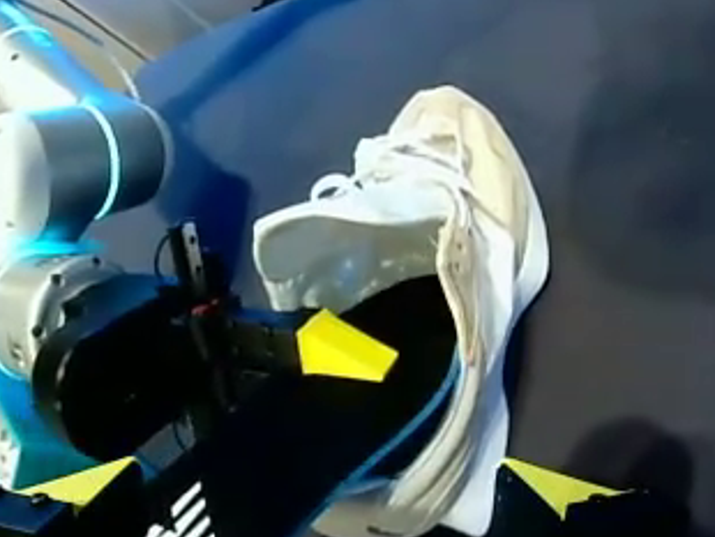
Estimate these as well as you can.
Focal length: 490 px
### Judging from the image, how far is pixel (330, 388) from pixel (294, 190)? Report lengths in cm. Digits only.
28.9

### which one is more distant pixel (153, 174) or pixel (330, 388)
pixel (153, 174)

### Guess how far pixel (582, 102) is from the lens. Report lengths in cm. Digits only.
31.0

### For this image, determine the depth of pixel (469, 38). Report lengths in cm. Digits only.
39.9

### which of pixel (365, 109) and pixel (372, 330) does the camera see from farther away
pixel (365, 109)

